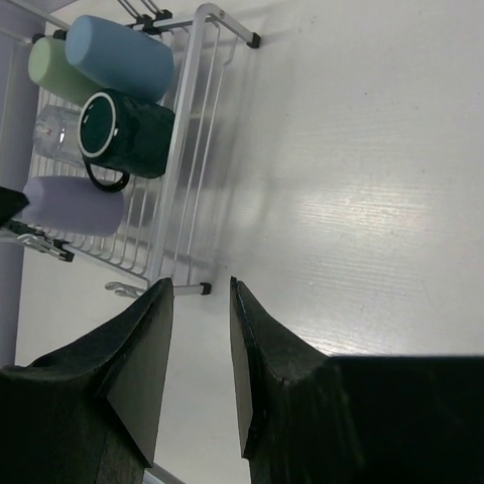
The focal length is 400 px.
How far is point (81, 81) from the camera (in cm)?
47.6
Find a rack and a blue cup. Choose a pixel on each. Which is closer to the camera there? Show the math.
Rack: pixel (141, 241), depth ~ 56.4 cm
Blue cup: pixel (117, 55), depth ~ 41.6 cm
Depths: 41.6 < 56.4
Closer to the camera: blue cup
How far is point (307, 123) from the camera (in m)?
0.410
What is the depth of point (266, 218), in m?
0.436
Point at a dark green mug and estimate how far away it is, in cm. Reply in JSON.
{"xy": [123, 131], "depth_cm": 40.3}
